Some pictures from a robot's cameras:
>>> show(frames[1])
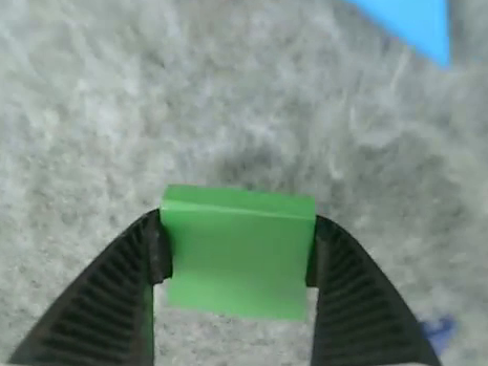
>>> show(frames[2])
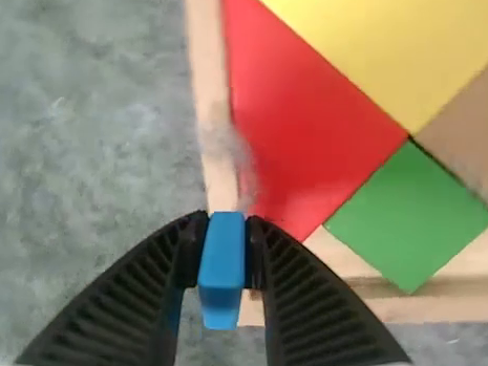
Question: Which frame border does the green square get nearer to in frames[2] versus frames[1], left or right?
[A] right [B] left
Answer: A

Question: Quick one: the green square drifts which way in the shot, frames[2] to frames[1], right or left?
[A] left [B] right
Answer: A

